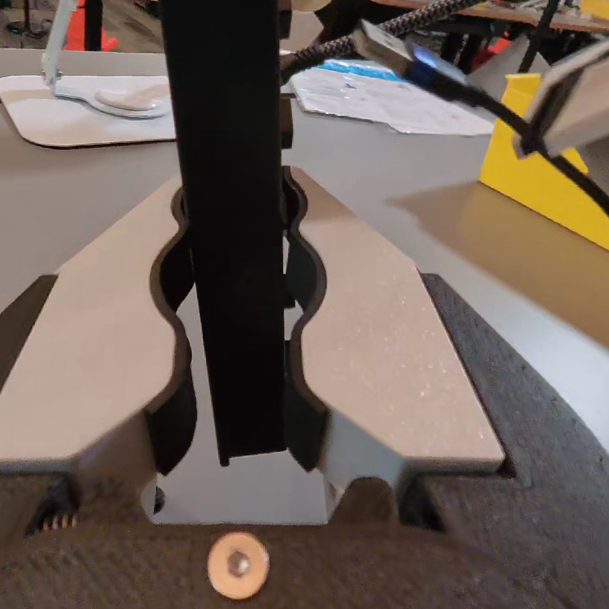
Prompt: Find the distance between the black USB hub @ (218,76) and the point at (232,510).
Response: 16.2 cm

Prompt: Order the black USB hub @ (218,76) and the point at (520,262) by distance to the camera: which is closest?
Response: the black USB hub @ (218,76)

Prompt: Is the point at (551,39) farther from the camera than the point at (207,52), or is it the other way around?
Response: the point at (551,39)

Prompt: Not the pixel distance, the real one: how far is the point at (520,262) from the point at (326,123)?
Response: 26.4 cm

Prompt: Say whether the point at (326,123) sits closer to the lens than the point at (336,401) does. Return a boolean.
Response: false

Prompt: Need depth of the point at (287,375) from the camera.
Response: 8.6 cm

